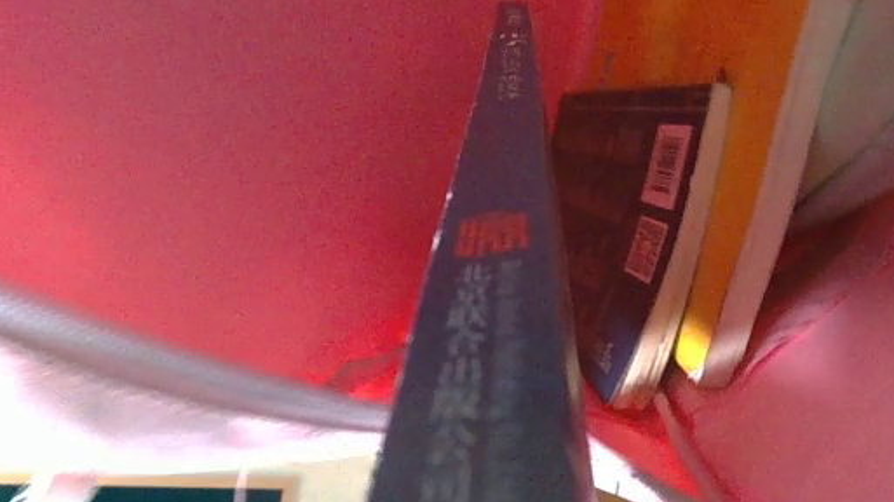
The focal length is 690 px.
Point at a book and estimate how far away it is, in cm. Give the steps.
Location: (638, 152)
Edges: (609, 403), (644, 90)
Apparent size = √((644 − 609)² + (403 − 90)²) = 315 px
True size ≈ 13.7 cm
Depth = focal length × true size / apparent size = 690 × 13.7 / 315 = 30.0 cm
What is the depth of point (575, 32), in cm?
38.5
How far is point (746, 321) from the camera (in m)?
0.24
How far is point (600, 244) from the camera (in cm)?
31.5
